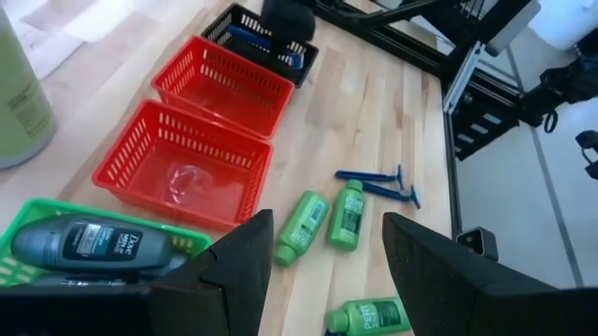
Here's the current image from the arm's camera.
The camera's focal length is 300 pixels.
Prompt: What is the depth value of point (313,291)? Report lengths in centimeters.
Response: 34.7 cm

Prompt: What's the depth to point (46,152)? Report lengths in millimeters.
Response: 319 mm

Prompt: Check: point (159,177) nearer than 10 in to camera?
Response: No

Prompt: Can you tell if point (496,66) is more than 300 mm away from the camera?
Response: Yes

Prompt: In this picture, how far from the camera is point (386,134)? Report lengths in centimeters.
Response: 53.0 cm

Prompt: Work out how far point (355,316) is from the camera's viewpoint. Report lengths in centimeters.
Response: 32.4 cm

